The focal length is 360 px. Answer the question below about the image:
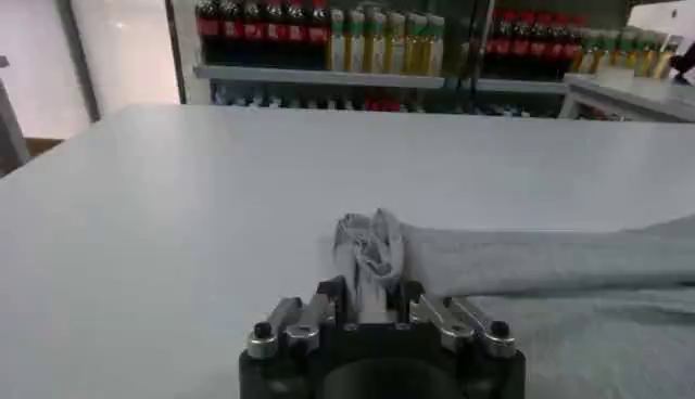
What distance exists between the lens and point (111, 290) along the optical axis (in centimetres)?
21.6

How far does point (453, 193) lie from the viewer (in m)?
0.37

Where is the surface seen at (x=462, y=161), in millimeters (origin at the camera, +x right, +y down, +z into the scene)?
(141, -54, 447)

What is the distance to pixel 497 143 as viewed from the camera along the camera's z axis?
0.51m

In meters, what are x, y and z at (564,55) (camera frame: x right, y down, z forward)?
(0.831, -0.573, 1.371)

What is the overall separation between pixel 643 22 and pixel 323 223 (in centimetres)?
212.7

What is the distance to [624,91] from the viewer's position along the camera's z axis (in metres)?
1.01

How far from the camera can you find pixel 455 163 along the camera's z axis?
43.8 cm

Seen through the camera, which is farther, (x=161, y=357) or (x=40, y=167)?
(x=40, y=167)

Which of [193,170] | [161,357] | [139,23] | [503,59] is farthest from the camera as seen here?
[139,23]

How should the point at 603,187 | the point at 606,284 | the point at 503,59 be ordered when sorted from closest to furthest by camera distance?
the point at 606,284 < the point at 603,187 < the point at 503,59

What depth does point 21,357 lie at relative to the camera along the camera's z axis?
0.17 m

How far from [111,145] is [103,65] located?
1730 mm

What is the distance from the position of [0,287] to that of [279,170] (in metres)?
0.23

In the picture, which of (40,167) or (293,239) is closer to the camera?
(293,239)

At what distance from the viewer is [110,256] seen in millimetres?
243

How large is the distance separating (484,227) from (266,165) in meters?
0.23

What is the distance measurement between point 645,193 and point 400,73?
3.396ft

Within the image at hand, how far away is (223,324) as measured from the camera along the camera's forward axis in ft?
0.66

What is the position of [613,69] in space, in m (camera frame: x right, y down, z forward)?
(0.850, -0.432, 1.143)

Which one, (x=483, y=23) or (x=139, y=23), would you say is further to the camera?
(x=139, y=23)

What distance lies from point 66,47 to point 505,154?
2.06 m

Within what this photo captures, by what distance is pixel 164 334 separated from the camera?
7.54 inches
